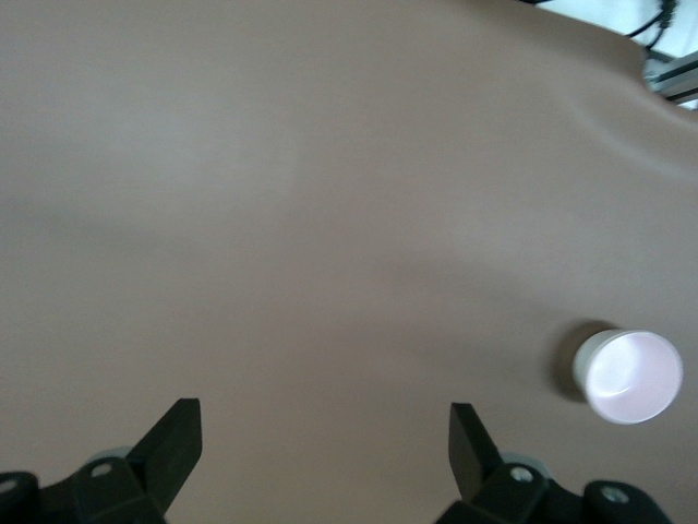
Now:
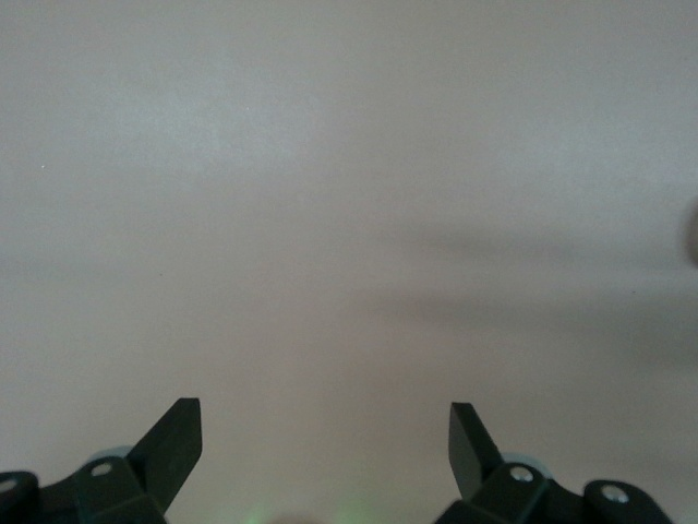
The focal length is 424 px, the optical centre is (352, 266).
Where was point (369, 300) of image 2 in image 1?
[212, 371]
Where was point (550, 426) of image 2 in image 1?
out of view
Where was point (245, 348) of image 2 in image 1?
[68, 400]
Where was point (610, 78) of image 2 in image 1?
[494, 188]
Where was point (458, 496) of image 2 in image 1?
on the gripper
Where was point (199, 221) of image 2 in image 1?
[39, 253]
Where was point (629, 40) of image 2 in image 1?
[516, 156]
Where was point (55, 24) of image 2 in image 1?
out of view
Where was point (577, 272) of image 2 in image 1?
[438, 379]
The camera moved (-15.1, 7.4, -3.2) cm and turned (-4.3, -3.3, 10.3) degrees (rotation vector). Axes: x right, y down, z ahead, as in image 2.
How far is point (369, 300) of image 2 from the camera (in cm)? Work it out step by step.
In image 1: (212, 371)
Lens distortion: small
Without the rotation = (212, 371) rotated by (4.3, 3.3, -10.3) degrees = (258, 357)
Shift in x = 258 − 369 = -111 px
Pixels from centre = 258 − 352 = -94 px
Depth = (focal length × move right − pixels from centre × move ahead) ÷ shift = (424 × (-15.1) − (-94) × (-3.2)) ÷ (-111) = (-6402.4 − 300.8) ÷ (-111) = -6703.2 ÷ (-111) = 60.4 cm
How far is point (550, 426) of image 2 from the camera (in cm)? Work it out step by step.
In image 1: out of view, so can't triangulate
Depth by eye ≈ 63.9 cm
